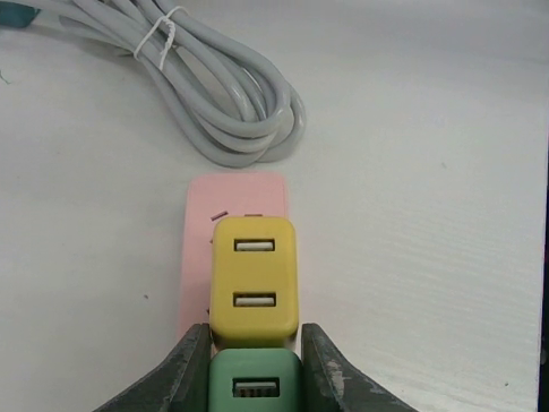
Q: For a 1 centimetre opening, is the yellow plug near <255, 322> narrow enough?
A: no
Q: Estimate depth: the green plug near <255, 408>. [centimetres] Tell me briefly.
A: Depth: 12.5 centimetres.
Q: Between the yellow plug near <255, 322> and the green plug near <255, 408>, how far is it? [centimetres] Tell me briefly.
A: It's about 2.4 centimetres.
